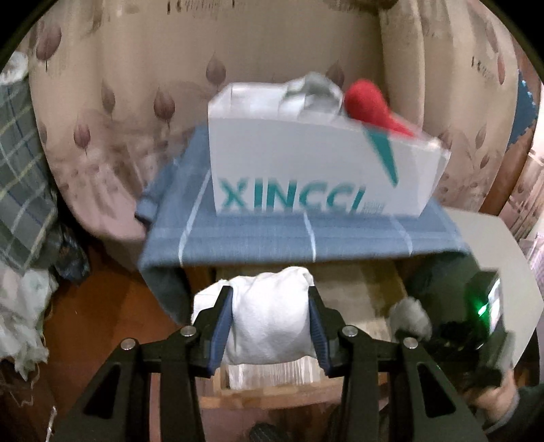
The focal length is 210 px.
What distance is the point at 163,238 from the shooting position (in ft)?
0.634

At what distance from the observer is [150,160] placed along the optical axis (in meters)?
0.466

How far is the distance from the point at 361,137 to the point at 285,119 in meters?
0.073

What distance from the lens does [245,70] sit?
15.51 inches

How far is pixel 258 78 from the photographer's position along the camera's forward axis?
412mm

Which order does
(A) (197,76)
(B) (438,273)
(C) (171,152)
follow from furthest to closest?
(C) (171,152), (A) (197,76), (B) (438,273)

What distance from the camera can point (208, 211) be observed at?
0.227 metres

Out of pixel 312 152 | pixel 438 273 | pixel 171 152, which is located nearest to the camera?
pixel 312 152

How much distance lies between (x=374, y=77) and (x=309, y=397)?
66.3 centimetres

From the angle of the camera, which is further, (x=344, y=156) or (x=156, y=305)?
(x=156, y=305)

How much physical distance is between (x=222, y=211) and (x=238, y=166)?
0.195 ft

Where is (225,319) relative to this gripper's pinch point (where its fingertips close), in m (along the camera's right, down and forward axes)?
(-0.020, 0.006, -0.039)

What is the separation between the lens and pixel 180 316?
14.20 inches

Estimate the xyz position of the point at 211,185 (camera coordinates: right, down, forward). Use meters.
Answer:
(-0.076, -0.063, 0.264)

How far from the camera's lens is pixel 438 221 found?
0.825 ft

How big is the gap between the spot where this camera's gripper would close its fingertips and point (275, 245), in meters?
0.070

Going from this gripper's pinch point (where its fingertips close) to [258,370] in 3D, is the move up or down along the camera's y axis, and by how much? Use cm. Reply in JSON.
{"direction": "down", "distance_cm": 19.7}

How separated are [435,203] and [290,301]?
1.180 feet

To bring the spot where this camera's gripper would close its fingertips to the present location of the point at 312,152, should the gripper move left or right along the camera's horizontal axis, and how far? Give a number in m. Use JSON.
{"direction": "right", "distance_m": 0.041}

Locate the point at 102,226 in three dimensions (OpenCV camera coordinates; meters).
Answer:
(-0.503, -0.021, 0.485)

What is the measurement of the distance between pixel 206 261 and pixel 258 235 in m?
0.055

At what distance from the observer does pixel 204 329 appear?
0.250 feet

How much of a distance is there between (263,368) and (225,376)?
6.7 cm

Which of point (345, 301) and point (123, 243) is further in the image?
point (123, 243)

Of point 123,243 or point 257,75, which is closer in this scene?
point 257,75

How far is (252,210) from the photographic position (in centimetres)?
23.0

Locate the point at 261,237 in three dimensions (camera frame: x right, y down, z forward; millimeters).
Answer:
(-7, 3, 200)
